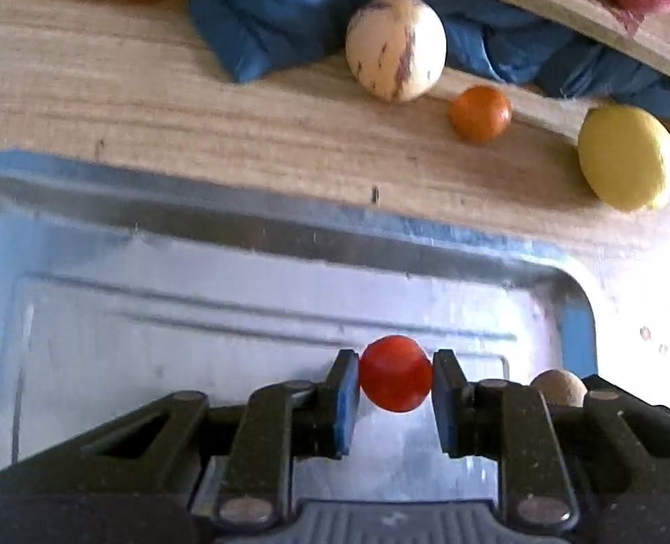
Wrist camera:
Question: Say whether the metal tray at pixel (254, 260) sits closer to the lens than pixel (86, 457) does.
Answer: no

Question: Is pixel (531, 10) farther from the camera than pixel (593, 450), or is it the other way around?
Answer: pixel (531, 10)

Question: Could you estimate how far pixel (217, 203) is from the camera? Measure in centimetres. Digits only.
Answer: 18.7

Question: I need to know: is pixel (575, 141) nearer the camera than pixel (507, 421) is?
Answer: no

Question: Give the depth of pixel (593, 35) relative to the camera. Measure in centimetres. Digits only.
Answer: 22.2

